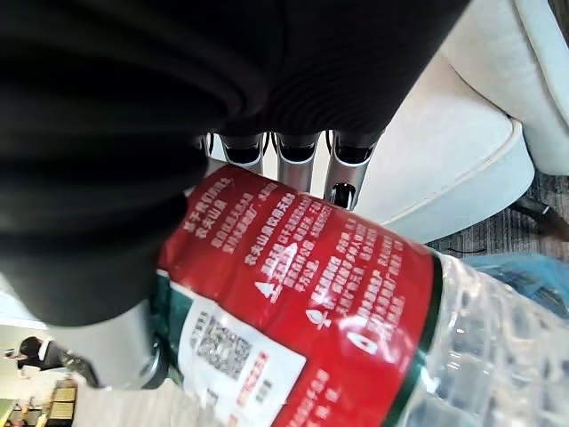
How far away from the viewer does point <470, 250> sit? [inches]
21.1

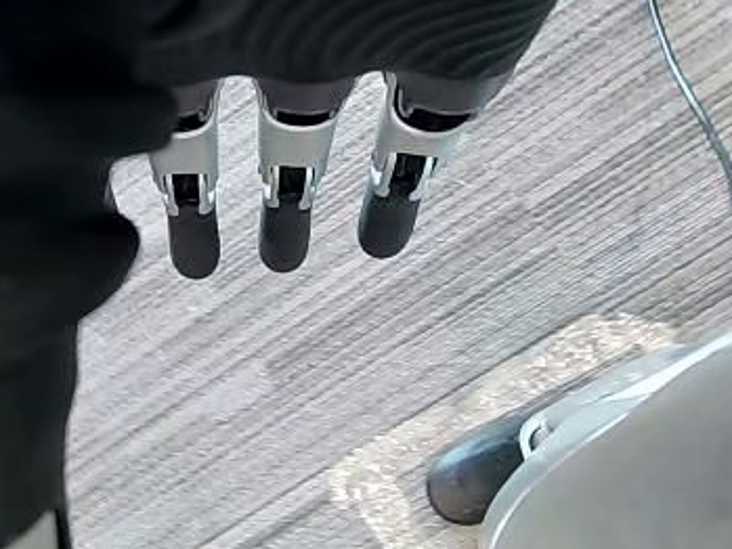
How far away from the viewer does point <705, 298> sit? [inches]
22.5

